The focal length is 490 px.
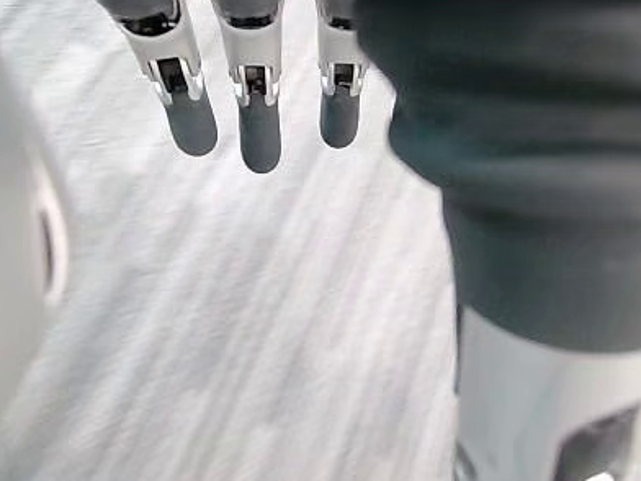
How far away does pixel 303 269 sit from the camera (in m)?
0.676

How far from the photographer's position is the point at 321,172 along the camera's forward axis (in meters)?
0.711

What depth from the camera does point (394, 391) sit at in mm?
731

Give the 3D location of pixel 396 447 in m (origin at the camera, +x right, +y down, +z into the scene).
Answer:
(0.107, 0.292, 0.721)

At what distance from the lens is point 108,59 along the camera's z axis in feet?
1.849

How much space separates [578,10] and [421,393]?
763mm

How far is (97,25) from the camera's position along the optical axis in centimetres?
55.9

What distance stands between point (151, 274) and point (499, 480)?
520 millimetres

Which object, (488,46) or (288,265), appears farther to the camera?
(288,265)

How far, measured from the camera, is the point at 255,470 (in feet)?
1.988

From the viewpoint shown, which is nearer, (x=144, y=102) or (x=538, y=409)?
(x=538, y=409)

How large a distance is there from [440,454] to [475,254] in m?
0.770

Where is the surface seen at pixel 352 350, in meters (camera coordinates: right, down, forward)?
(0.044, 0.154, 0.703)

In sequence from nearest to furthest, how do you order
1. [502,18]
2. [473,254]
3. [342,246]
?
[502,18] → [473,254] → [342,246]

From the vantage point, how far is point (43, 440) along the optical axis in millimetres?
490

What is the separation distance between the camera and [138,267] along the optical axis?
0.559 m

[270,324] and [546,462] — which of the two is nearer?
[546,462]

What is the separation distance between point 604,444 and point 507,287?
0.041 metres

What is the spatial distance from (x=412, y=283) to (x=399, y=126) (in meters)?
0.730

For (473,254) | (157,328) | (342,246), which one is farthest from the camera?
(342,246)

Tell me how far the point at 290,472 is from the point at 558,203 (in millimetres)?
645

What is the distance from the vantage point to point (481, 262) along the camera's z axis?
7.8cm

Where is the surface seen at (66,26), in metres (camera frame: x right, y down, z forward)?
(-0.288, -0.242, 0.542)
